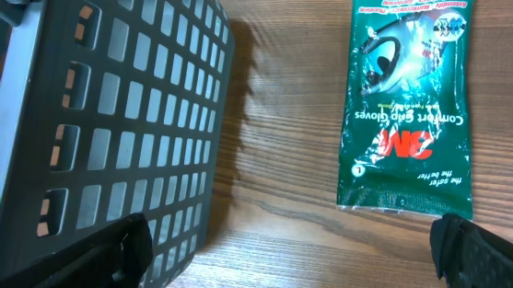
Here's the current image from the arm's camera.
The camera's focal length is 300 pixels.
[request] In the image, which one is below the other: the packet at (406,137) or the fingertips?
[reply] the fingertips
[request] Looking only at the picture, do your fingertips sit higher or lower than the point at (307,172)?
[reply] lower
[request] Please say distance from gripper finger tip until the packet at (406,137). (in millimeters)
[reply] 268
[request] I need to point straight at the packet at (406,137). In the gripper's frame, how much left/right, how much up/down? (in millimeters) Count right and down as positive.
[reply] [124, 87]
